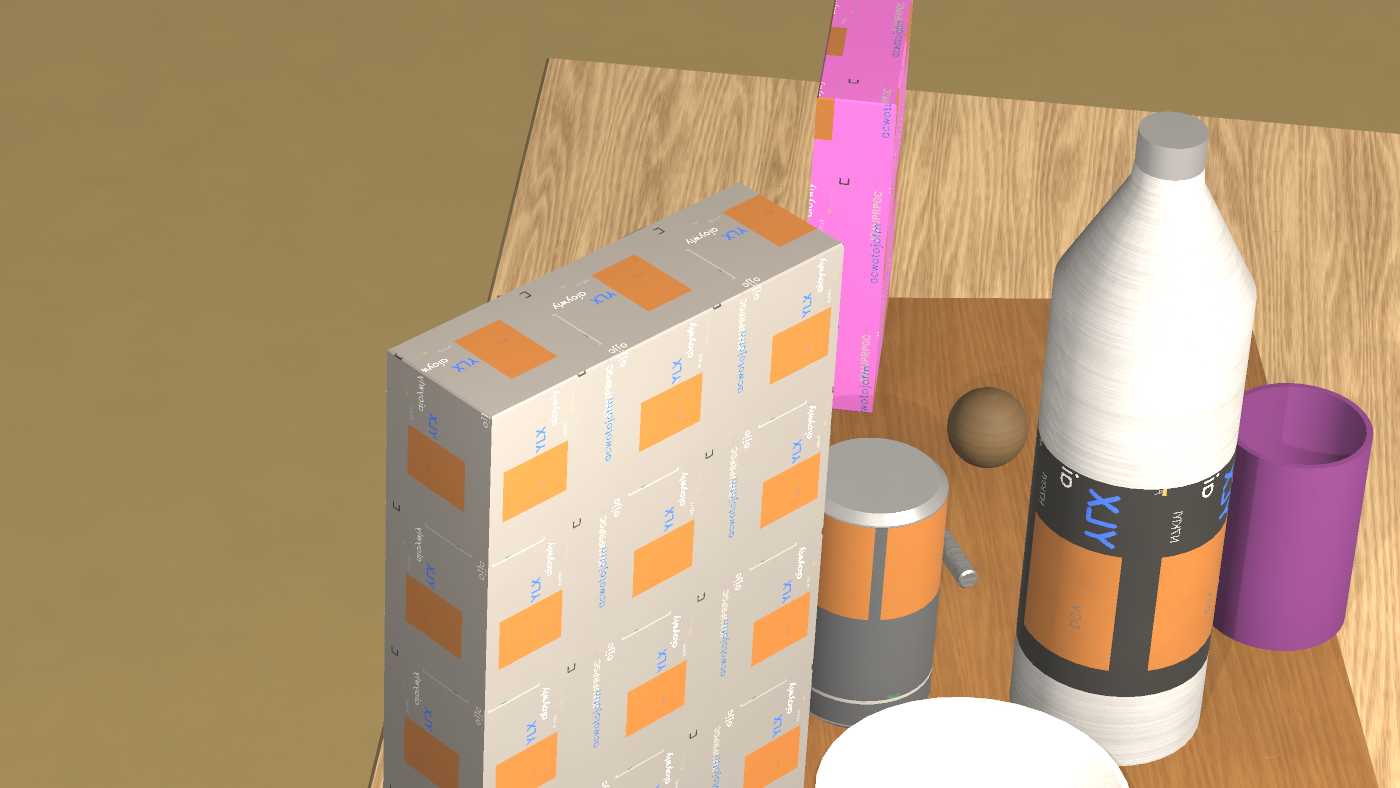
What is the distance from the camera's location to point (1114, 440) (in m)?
2.03

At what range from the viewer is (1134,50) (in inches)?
164.87

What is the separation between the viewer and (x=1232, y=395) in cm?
203.8

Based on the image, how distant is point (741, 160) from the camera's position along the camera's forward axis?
2544mm

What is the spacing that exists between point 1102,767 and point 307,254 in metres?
1.85

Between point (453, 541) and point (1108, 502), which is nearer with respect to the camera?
point (453, 541)

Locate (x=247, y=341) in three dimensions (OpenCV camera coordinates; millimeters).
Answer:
(-360, -42, 3749)

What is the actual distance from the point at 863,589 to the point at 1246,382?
0.37 meters

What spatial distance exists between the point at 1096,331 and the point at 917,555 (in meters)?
0.15

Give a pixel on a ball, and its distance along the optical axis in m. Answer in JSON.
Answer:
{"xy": [987, 427], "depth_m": 2.293}

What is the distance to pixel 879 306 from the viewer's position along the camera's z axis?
91.18 inches

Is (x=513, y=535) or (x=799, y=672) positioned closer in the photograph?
(x=513, y=535)

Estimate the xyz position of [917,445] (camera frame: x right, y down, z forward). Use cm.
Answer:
(10.8, 2.6, 233.2)

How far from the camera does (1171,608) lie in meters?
2.09

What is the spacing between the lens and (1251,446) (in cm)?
221.7

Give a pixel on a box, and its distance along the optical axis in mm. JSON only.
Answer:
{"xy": [861, 176], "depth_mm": 2275}

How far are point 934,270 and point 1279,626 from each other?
0.35 metres

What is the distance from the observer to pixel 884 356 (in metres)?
2.40

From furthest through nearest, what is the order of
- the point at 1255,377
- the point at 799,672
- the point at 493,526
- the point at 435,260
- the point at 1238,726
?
the point at 435,260 > the point at 1255,377 > the point at 1238,726 > the point at 799,672 > the point at 493,526
